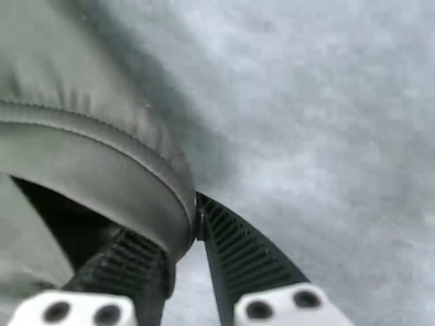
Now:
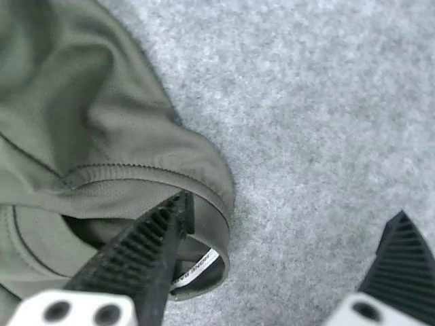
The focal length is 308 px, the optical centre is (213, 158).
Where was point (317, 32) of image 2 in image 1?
[369, 73]
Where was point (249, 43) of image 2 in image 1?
[290, 92]
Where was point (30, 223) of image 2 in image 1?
hidden
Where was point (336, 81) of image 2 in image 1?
[391, 123]
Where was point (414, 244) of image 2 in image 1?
on the gripper
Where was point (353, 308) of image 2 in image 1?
on the gripper
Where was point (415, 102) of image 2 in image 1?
out of view
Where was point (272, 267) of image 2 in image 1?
hidden
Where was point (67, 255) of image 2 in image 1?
hidden
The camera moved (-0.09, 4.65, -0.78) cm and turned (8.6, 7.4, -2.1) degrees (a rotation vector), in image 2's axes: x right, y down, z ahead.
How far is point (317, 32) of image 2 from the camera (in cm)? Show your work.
Same point in image 1: (369, 73)
Lens distortion: small
Without the rotation = (369, 73) rotated by (-8.6, -7.4, 2.1) degrees = (320, 129)
Parallax in y = 129 - 32 = 97 px
Pixels from centre = 129 - 158 = -29 px
Depth = (focal length · move down - pixels from centre · move ahead) / parallax = (308 · 4.65 - (-29) · (-0.78)) / 97 = (1432.2 - 22.62) / 97 = 1409.58 / 97 = 14.5 cm
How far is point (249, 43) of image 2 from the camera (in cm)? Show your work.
Same point in image 1: (290, 92)
Lens distortion: small
Without the rotation = (290, 92) rotated by (-8.6, -7.4, 2.1) degrees = (249, 142)
Parallax in y = 142 - 43 = 99 px
Pixels from centre = 142 - 158 = -16 px
Depth = (focal length · move down - pixels from centre · move ahead) / parallax = (308 · 4.65 - (-16) · (-0.78)) / 99 = (1432.2 - 12.48) / 99 = 1419.72 / 99 = 14.3 cm
